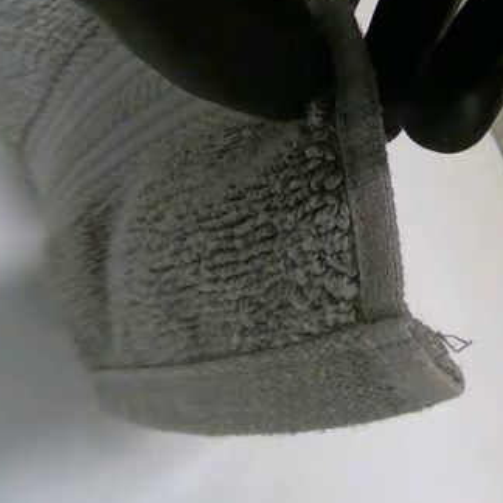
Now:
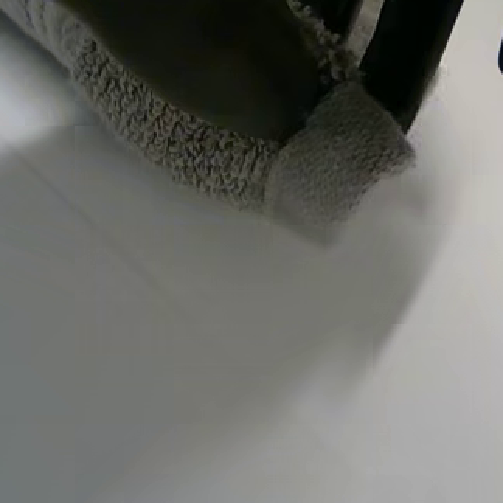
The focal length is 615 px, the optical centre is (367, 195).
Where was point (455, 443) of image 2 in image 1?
out of view
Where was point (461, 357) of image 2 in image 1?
out of view
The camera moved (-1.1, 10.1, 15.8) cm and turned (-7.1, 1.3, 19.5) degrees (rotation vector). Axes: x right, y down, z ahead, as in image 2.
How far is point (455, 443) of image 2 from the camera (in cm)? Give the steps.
In image 1: out of view, so can't triangulate
Estimated depth ≈ 20.7 cm
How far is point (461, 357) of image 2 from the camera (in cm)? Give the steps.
In image 1: out of view, so can't triangulate
Estimated depth ≈ 22.6 cm
